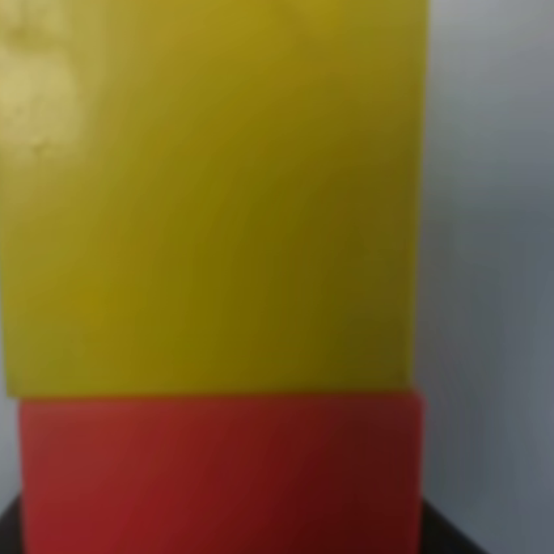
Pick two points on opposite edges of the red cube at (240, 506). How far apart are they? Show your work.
Real size ≈ 4.0 cm
Edge pixels: (22, 506), (418, 506)
Apparent size = 418 - 22 = 396 px
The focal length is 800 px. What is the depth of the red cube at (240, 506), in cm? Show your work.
Depth = focal length * real size / apparent size = 800 * 4.0 / 396 = 8.1 cm
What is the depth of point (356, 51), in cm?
7.2
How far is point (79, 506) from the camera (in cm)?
8.1
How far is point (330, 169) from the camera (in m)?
0.074
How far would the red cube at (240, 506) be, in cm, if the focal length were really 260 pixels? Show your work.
Depth = focal length * real size / apparent size = 260 * 4.0 / 396 = 2.6 cm
